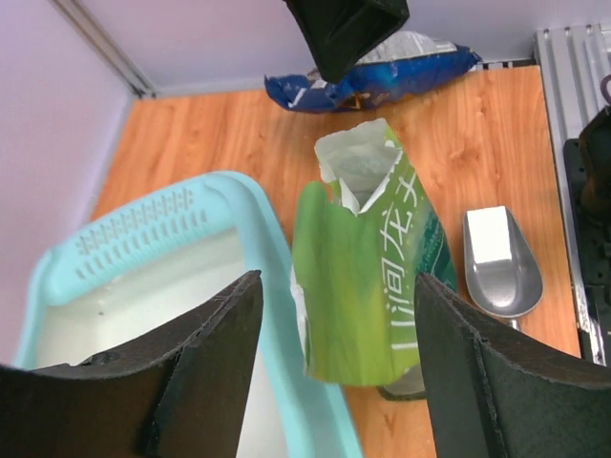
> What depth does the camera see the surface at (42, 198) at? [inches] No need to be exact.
Around 26 in.
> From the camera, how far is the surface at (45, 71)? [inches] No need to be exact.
It's roughly 27 in from the lens.
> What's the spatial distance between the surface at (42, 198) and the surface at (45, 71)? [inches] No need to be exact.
Roughly 8 in.
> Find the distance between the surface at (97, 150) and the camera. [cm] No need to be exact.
76 cm or so.
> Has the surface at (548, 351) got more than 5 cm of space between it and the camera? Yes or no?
yes
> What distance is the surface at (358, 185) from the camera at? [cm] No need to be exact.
The surface at (358, 185) sits about 33 cm away.
